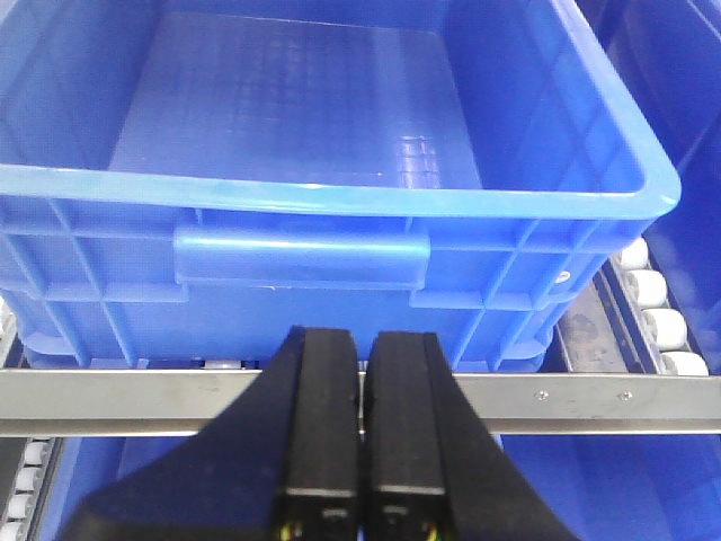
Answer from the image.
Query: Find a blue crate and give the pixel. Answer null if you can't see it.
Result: [305, 265]
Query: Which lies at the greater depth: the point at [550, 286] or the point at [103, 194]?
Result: the point at [550, 286]
